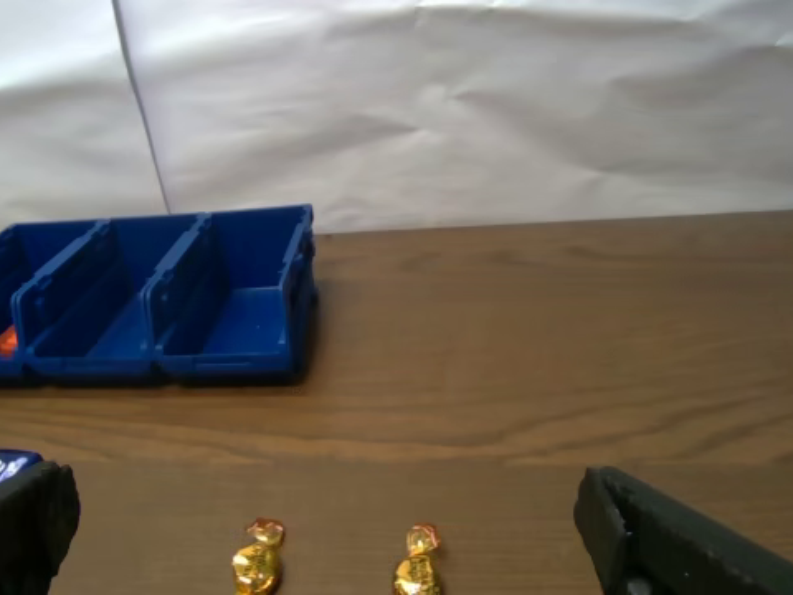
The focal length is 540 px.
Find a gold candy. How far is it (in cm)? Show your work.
Pixel: (256, 561)
Opposite edges: (235, 555), (278, 558)
Size in pixels = sqrt((278 - 235)^2 + (558 - 555)^2) = 43 px
Real size: about 2.1 cm
Depth = focal length * real size / size in pixels = 540 * 2.1 / 43 = 26.4 cm
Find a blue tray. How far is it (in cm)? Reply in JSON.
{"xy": [175, 295], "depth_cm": 40.2}
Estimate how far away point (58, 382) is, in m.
0.42
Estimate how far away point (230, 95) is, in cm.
54.7
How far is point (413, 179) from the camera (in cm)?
57.1
